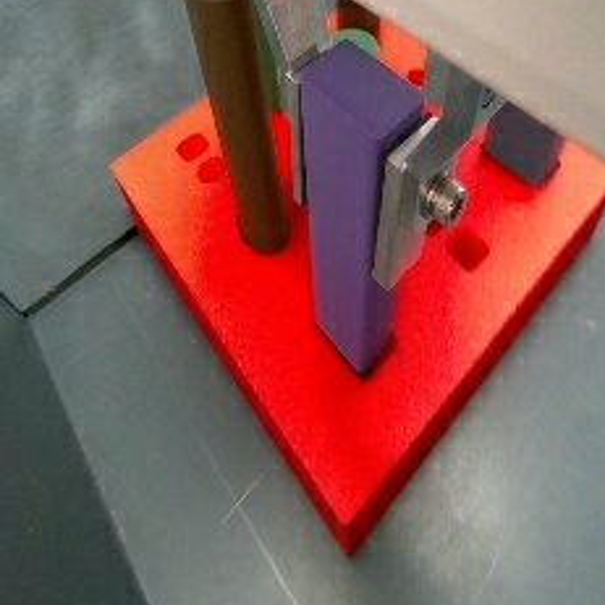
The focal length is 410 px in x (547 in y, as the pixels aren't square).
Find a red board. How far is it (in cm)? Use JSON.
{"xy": [352, 441], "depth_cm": 17.6}
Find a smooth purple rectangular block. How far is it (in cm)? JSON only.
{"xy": [354, 111], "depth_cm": 11.4}
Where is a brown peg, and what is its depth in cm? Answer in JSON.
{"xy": [221, 6], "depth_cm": 14.5}
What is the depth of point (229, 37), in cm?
15.2
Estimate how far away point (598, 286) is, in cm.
26.2
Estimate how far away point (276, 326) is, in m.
0.205
